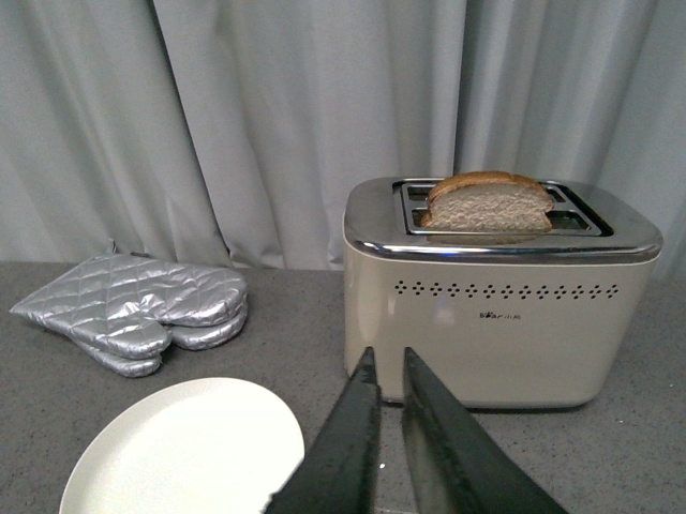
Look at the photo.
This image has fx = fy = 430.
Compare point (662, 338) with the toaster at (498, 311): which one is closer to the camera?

The toaster at (498, 311)

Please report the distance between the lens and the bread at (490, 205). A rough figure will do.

33 centimetres

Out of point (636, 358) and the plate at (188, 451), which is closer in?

The plate at (188, 451)

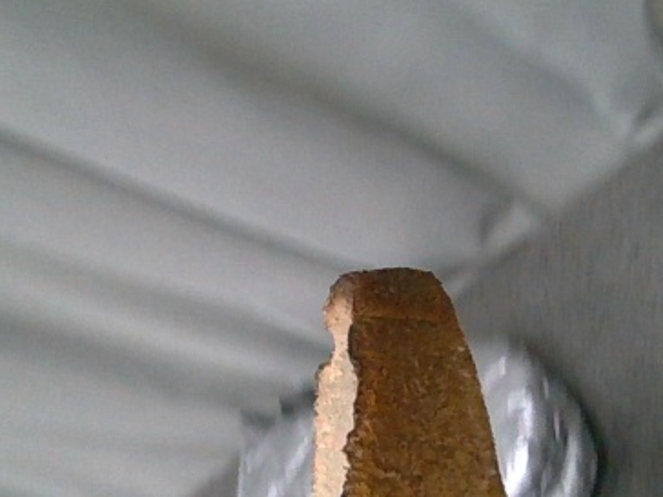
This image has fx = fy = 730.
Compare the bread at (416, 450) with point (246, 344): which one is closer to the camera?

The bread at (416, 450)

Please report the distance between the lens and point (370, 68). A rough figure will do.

37 centimetres

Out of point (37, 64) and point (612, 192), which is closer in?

Point (37, 64)

